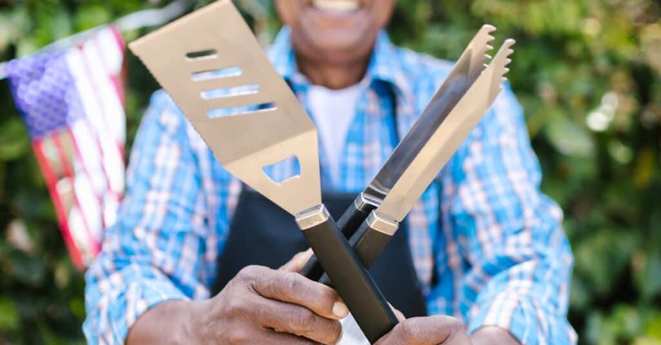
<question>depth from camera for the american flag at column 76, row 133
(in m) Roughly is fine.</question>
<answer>1.89 m.</answer>
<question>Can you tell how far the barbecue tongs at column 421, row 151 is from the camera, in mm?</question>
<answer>1052 mm.</answer>
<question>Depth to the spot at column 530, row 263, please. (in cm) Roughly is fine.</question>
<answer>138 cm.</answer>
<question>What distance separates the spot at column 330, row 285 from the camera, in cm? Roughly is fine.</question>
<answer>108 cm.</answer>
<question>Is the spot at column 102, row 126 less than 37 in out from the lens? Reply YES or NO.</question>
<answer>NO.</answer>
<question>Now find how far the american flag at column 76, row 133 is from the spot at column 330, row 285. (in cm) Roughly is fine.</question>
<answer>94 cm.</answer>
